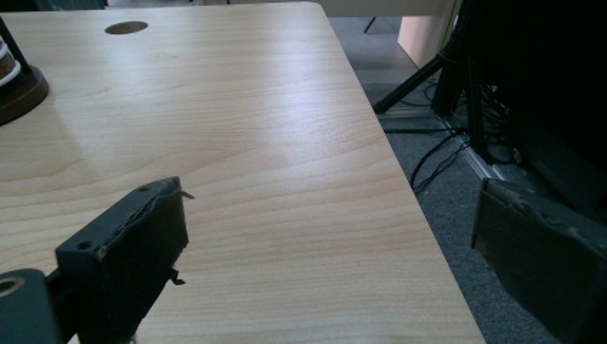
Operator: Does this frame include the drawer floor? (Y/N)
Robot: N.
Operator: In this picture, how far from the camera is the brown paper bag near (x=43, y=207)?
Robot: No brown paper bag in view.
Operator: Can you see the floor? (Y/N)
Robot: Y.
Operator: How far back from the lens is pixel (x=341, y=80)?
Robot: 27 centimeters.
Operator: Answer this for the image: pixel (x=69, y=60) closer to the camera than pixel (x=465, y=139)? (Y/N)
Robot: Y.
